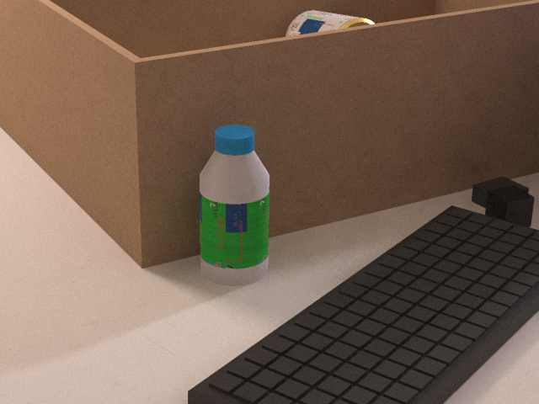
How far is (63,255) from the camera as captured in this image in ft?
2.952

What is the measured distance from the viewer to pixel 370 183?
97.0 centimetres

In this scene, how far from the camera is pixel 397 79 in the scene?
0.942 metres

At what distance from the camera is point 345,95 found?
920 millimetres

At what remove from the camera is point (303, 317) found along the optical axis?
0.781 metres

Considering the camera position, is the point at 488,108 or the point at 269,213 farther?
the point at 488,108

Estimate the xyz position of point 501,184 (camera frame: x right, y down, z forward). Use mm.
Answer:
(210, -16, 1003)

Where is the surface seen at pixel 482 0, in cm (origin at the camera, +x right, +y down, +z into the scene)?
(26.0, -24.7, 135.8)

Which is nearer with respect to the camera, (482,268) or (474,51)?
(482,268)

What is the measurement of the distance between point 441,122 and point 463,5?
45.0 centimetres

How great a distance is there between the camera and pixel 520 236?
0.905 m

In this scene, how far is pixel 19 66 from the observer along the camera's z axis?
1061mm

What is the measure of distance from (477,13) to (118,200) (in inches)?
13.74

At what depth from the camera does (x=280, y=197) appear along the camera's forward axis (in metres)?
0.925

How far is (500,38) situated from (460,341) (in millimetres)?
340

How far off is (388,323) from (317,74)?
229mm

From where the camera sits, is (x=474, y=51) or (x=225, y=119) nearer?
(x=225, y=119)
